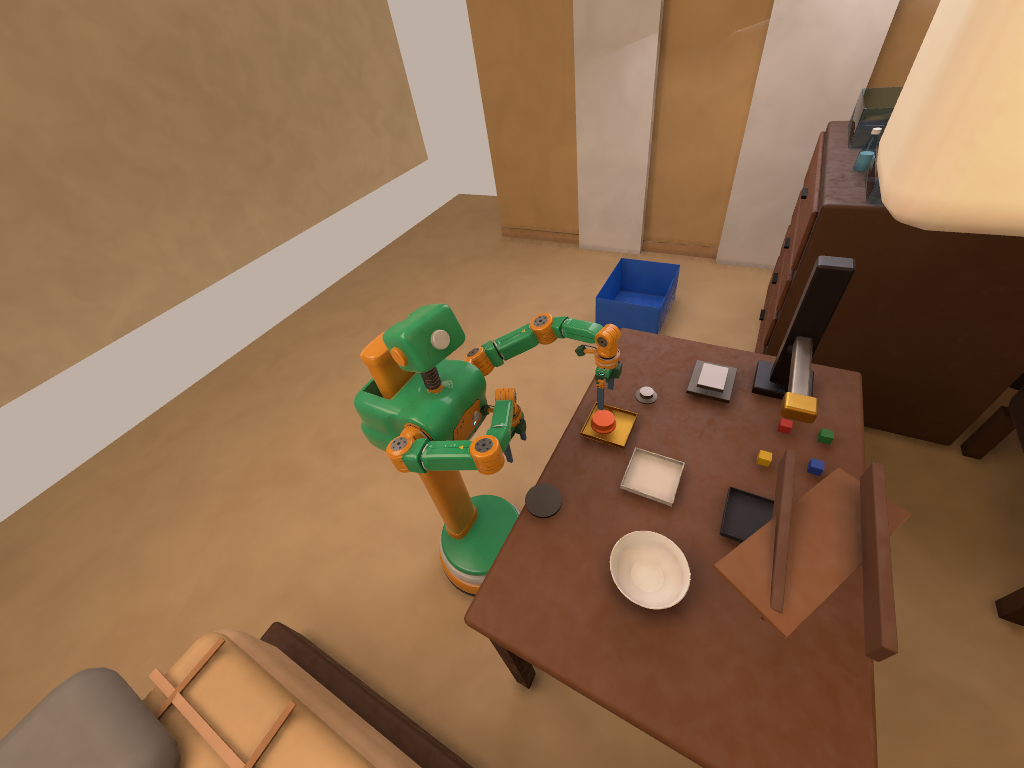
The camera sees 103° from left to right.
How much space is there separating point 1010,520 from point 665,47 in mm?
3073

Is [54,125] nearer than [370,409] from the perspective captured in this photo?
No

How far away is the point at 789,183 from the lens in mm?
2725

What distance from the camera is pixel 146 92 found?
11.648ft

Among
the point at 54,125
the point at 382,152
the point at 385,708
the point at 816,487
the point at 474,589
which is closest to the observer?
the point at 816,487

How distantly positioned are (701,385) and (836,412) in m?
0.382

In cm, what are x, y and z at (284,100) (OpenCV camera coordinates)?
(-252.5, -314.7, 453.3)

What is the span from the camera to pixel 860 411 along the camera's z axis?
4.001 feet

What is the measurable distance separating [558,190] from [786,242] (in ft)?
6.692

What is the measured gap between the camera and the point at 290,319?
361.1 cm

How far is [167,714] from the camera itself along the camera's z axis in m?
1.016

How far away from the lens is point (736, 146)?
9.189 ft

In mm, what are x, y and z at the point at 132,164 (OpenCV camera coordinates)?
(-3332, -1927, 3585)

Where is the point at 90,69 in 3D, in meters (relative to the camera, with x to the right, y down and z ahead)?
(-3.342, -2.494, 3.238)

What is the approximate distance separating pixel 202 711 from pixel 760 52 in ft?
12.672

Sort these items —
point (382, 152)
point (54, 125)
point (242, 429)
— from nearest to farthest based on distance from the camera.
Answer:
point (242, 429), point (54, 125), point (382, 152)

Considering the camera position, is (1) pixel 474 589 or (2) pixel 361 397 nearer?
(2) pixel 361 397

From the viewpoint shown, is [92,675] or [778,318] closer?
[92,675]

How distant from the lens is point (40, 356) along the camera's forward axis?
11.107 feet

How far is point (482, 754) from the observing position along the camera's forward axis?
1379mm

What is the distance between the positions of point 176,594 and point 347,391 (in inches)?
53.84

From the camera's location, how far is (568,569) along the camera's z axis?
101.3 cm

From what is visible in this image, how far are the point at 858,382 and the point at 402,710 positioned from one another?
6.339ft
